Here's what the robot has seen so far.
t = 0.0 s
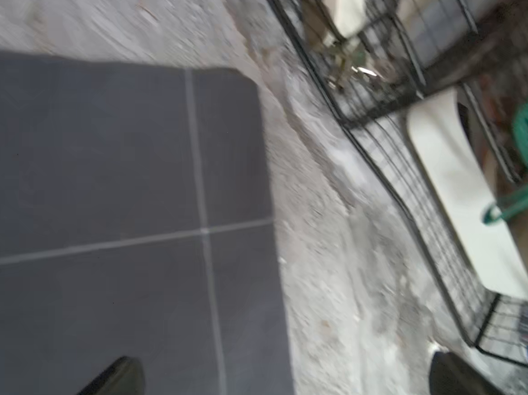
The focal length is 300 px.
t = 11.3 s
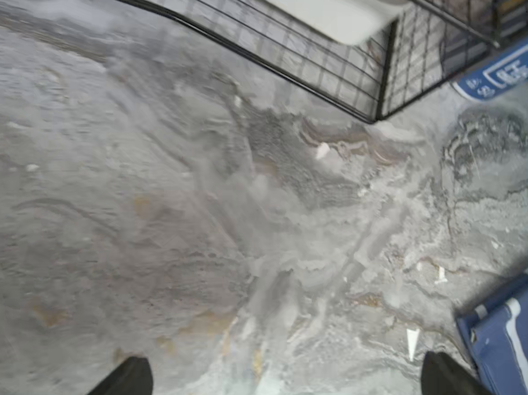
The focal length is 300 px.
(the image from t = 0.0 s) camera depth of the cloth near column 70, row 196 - 15cm.
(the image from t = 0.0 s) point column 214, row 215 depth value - 17cm.
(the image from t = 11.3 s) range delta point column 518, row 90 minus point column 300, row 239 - 7cm.
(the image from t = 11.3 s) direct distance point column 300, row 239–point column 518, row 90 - 25cm.
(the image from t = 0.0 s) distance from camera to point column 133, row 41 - 16cm.
